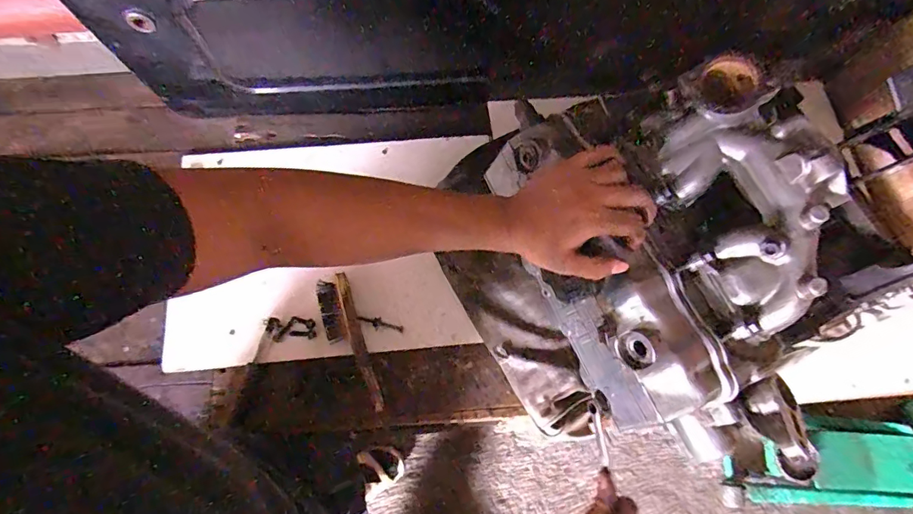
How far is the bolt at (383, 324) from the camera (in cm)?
72.4
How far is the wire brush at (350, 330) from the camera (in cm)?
70.8
